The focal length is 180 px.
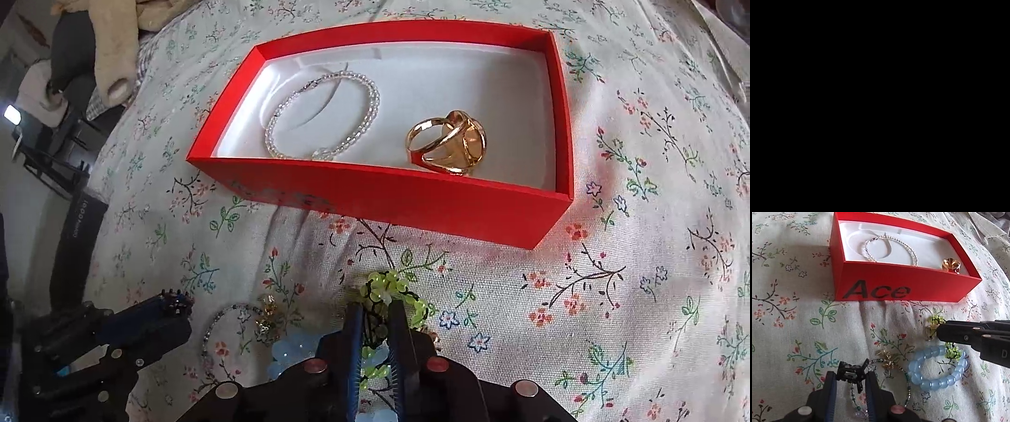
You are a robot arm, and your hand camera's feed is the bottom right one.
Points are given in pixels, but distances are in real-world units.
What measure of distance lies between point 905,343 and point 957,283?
0.316ft

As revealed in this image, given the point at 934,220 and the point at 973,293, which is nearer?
the point at 973,293

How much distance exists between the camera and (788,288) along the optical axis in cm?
16.4

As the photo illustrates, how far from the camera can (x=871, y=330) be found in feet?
0.59

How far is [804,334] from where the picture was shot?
149mm

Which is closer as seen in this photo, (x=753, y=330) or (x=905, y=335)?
(x=753, y=330)

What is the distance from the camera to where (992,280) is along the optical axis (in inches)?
13.45

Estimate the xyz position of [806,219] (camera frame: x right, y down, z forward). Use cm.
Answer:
(-11.1, -16.0, 23.1)

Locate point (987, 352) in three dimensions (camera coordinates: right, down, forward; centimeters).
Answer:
(8.2, 2.4, 11.4)

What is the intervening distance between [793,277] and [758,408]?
138 mm

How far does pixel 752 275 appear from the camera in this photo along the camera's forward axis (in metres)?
0.15

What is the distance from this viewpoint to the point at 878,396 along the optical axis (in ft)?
0.29

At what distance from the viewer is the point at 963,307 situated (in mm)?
240

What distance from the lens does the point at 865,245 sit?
7.24 inches

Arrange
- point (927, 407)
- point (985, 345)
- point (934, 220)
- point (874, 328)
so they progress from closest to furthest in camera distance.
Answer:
point (985, 345) < point (927, 407) < point (874, 328) < point (934, 220)

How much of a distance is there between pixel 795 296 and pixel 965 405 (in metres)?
0.22

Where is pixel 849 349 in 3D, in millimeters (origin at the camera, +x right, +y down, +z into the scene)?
(-29, 30, 160)

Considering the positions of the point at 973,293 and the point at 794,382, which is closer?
the point at 794,382

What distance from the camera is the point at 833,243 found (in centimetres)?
17.8

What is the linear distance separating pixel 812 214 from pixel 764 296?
18.6cm

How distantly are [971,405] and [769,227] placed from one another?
14.26 inches

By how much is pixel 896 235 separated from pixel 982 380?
8.37 inches

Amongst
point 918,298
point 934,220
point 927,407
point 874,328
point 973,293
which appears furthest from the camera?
point 934,220
